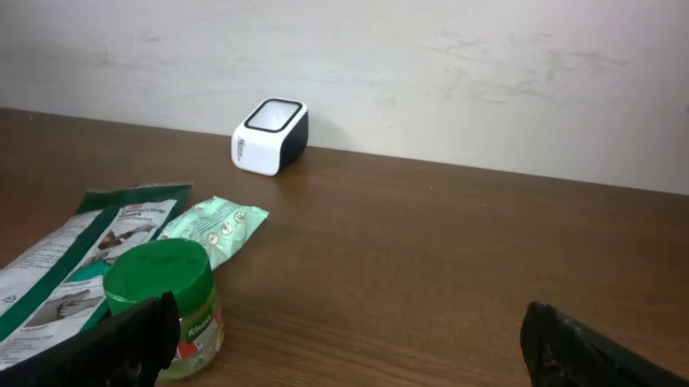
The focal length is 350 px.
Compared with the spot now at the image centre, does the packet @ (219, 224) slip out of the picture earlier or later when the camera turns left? later
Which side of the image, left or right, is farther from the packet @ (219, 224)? right
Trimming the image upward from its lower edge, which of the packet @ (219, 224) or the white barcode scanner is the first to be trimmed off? the packet
